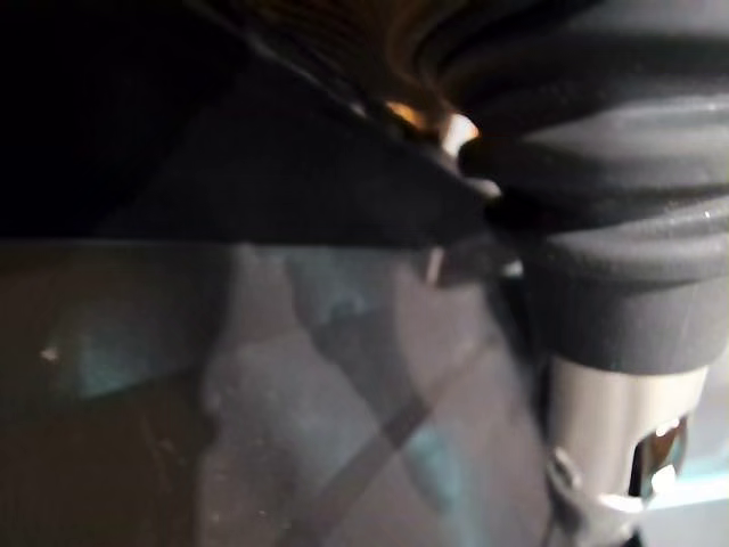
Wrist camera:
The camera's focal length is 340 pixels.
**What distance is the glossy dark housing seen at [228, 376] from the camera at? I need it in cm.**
Close to 8.3 cm.

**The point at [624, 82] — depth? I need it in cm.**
Looks like 7.0 cm.

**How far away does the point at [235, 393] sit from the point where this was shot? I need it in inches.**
Maybe 3.3 in.

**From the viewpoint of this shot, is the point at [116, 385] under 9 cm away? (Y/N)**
Y.

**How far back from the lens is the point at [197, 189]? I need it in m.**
The point at [197, 189] sits about 0.067 m away.

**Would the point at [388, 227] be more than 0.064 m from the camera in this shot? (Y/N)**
Y.

